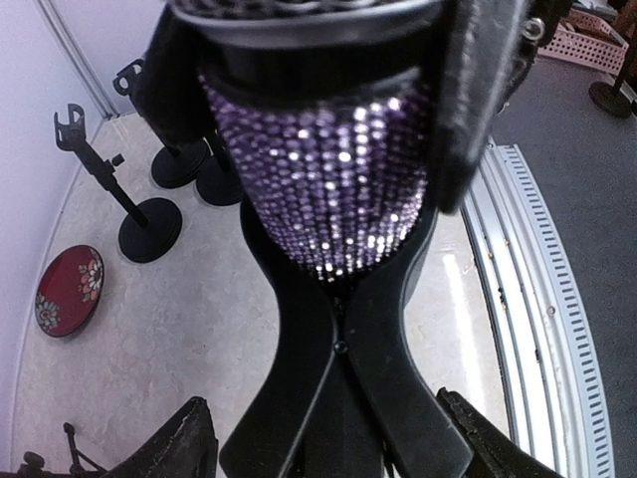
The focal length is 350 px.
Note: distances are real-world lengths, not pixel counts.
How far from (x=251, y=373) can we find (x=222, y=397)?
0.149ft

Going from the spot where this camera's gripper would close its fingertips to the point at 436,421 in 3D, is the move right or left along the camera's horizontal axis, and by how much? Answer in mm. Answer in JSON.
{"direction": "right", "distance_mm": 21}

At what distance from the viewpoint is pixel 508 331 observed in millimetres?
363

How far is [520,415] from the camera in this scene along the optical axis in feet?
1.021

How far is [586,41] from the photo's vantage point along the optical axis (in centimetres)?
56.1

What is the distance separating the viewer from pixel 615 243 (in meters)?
0.388

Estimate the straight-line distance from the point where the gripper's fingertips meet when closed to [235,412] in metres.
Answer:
0.316

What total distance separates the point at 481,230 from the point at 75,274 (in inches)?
24.39

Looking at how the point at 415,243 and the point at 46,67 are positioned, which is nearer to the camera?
the point at 415,243

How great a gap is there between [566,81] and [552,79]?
37mm

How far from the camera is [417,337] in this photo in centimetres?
37.8

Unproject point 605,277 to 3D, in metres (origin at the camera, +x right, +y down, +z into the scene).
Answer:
(0.390, 0.052, 0.368)

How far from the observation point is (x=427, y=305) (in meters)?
0.396

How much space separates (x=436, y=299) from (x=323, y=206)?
14.61 inches

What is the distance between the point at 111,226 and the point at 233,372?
0.340 meters

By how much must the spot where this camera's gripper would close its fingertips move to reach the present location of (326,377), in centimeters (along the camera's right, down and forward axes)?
(0.0, -2.2, -2.5)

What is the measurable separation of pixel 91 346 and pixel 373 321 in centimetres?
50.2

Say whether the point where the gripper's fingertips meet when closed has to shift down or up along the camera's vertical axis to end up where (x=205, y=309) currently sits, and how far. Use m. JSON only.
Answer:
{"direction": "down", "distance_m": 0.038}

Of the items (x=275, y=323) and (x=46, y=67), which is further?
(x=46, y=67)

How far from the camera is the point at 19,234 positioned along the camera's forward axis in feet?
1.552

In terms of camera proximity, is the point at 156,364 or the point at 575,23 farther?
the point at 575,23

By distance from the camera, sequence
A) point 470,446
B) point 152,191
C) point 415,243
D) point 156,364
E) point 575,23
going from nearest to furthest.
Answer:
1. point 470,446
2. point 415,243
3. point 156,364
4. point 152,191
5. point 575,23

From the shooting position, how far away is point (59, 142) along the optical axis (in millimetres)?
321

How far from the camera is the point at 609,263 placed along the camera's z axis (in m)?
0.376

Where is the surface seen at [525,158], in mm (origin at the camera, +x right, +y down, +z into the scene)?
(327, -129, 487)

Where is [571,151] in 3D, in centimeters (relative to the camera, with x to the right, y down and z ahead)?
(43.1, -15.0, 48.3)

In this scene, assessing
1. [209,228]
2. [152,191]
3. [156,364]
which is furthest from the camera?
[152,191]
